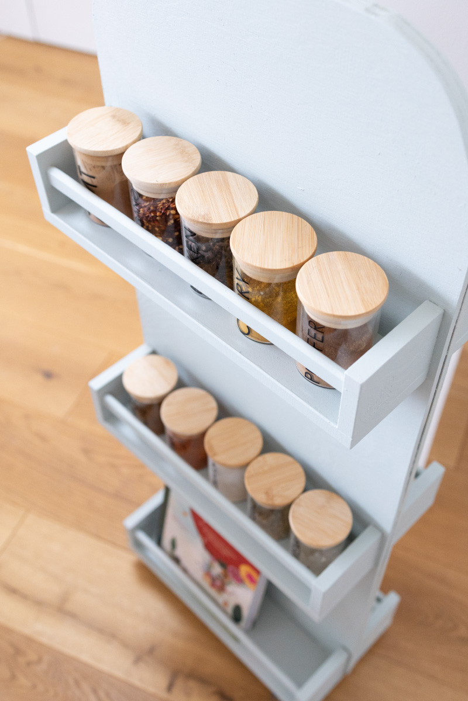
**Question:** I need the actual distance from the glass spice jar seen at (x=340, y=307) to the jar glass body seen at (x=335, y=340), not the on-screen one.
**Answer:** 3.1 cm

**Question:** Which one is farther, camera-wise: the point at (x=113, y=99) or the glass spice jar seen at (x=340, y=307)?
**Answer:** the point at (x=113, y=99)

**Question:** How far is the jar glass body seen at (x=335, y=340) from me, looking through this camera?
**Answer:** 74.3 cm

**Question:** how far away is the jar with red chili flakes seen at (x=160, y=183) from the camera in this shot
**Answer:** 81.2 cm

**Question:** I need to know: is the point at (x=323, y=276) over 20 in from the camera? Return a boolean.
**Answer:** true

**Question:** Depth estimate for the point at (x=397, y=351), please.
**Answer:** 70.9 cm

